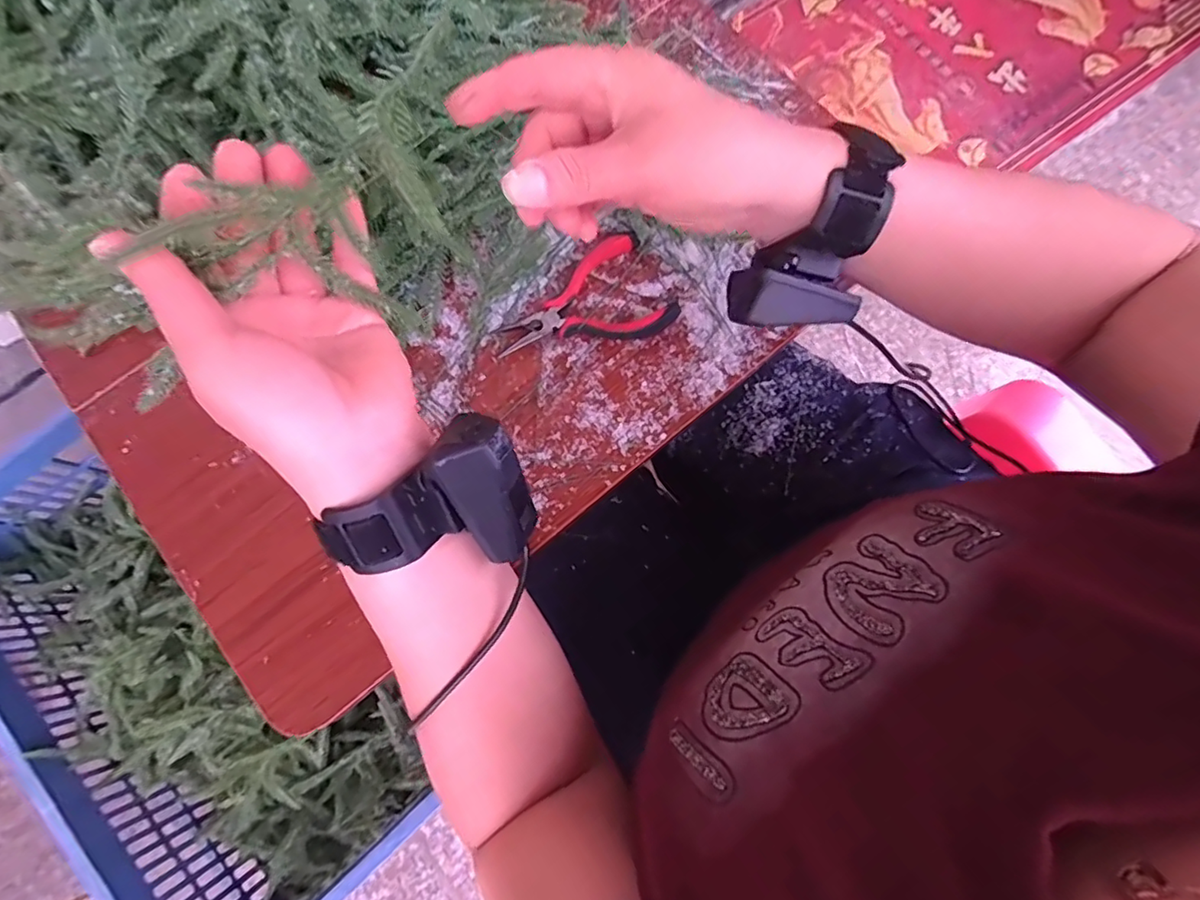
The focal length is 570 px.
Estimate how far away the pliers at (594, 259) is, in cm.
40.4
